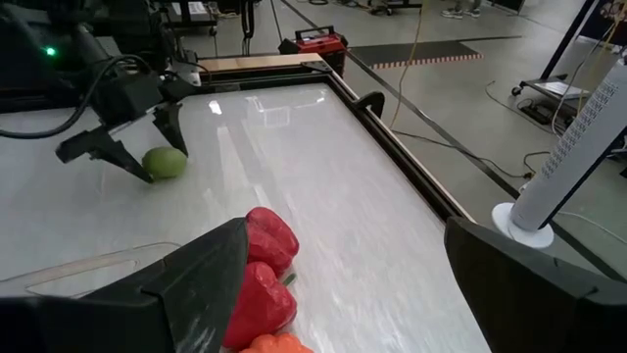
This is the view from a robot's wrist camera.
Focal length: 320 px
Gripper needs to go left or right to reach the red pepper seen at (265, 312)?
left

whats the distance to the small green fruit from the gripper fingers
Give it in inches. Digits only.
16.6

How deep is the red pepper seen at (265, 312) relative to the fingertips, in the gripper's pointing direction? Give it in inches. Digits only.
4.9

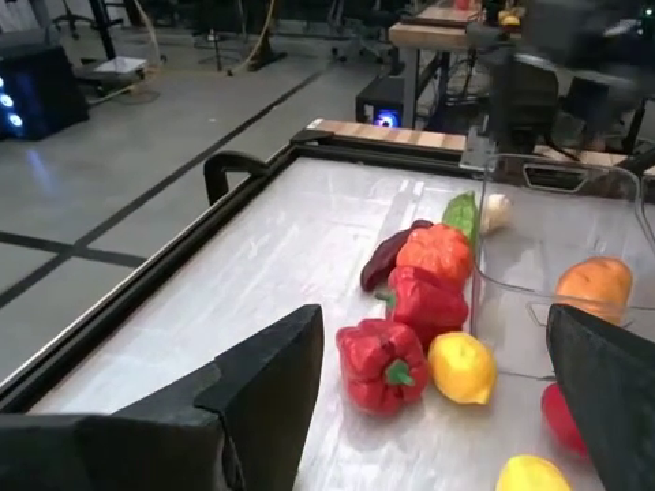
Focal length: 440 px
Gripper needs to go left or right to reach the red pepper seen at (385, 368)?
left

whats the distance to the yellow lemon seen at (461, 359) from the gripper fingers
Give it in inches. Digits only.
10.0

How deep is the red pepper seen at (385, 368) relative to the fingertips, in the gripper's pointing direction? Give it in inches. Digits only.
7.5

